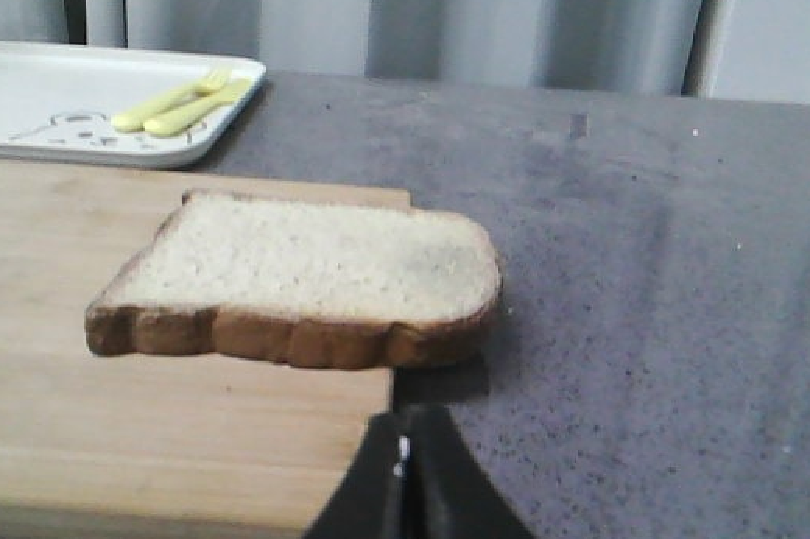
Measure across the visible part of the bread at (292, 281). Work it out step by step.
Physical span ~ 13.6 cm
Edges: (121, 271), (499, 294)
Span in pixels = sqrt((499 - 121)**2 + (294 - 271)**2) = 379 px
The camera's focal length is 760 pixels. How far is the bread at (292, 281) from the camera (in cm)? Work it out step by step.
Depth = focal length * physical span / span in pixels = 760 * 13.6 / 379 = 27.3 cm
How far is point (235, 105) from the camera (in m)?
0.549
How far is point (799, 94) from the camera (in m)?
0.715
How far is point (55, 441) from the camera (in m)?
0.218
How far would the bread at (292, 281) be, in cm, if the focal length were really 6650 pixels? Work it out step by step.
Depth = focal length * physical span / span in pixels = 6650 * 13.6 / 379 = 238.6 cm
